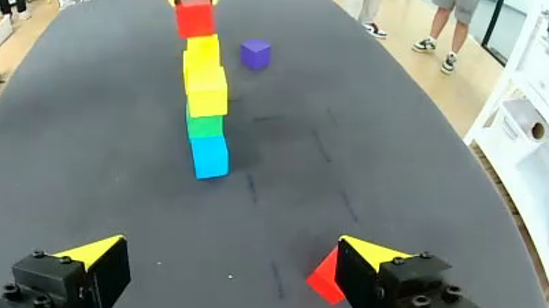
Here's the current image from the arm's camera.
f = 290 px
the yellow cube at pixel (208,86) physical width: 2.9 centimetres.
farther from camera (the small purple cube at pixel (253,49) vs the yellow cube at pixel (208,86)): The small purple cube.
the yellow cube at pixel (208,86) to the small purple cube at pixel (253,49) dist: 18.2 centimetres.
